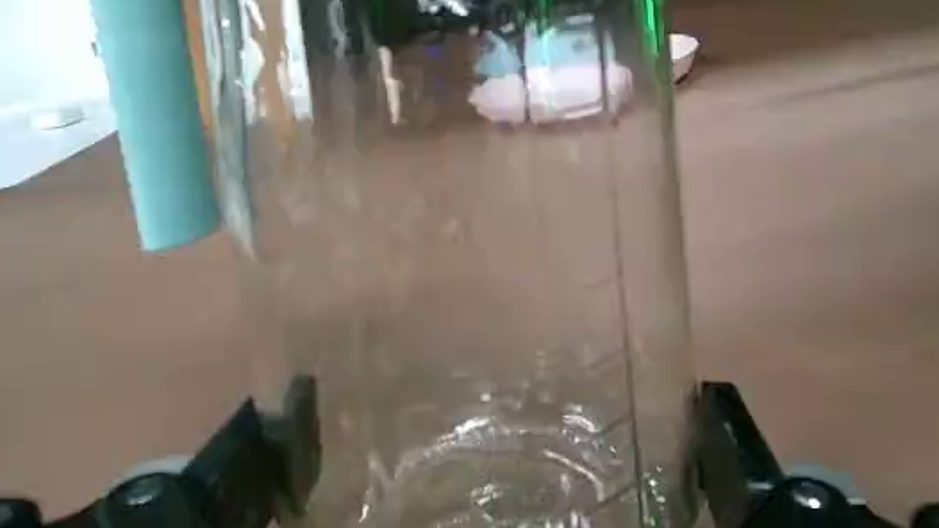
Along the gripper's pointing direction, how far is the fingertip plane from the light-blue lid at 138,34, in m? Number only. 0.011
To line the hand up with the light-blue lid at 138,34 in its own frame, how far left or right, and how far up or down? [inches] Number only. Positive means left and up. (3.3, 3.2)
